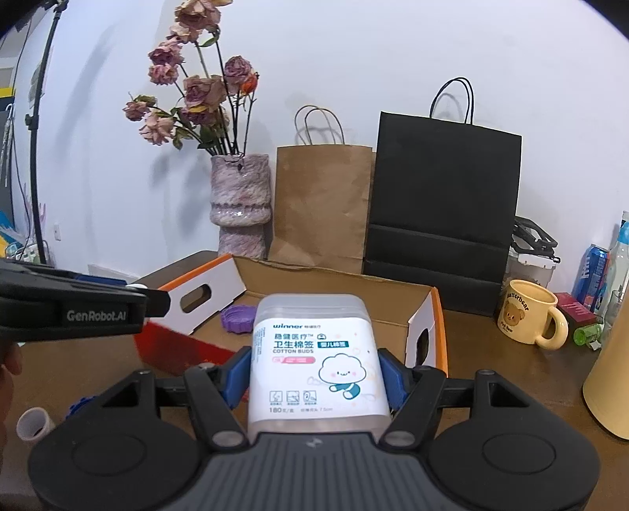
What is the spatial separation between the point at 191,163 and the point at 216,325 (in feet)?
1.734

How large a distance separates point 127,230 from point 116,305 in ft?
3.231

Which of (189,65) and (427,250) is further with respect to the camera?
(189,65)

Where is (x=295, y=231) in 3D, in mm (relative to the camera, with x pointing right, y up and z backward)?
(-43, 108, -600)

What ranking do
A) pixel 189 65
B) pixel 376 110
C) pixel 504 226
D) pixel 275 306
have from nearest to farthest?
pixel 275 306 < pixel 504 226 < pixel 376 110 < pixel 189 65

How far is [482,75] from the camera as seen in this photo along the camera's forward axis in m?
0.408

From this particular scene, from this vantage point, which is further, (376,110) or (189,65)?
(189,65)

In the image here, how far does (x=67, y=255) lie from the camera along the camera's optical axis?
1107 mm

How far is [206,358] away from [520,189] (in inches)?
24.68

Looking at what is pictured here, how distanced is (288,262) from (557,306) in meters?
0.576

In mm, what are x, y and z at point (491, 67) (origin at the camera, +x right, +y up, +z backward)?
(361, 445, -392)

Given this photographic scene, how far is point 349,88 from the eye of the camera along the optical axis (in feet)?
1.680

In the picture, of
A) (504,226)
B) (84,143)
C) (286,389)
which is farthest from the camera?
(84,143)

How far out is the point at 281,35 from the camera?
49.9 cm

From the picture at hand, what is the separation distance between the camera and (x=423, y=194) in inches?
17.69

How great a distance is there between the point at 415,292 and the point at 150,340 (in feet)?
1.149

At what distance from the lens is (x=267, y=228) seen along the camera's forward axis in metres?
0.671

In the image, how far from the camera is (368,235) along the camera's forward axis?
50.2 cm

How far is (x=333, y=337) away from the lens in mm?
130

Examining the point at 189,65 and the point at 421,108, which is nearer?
the point at 421,108

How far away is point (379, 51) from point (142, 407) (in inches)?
26.69

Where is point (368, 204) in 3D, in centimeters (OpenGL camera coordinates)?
(10.1, 15.0, -53.8)

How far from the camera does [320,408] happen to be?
4.04 inches
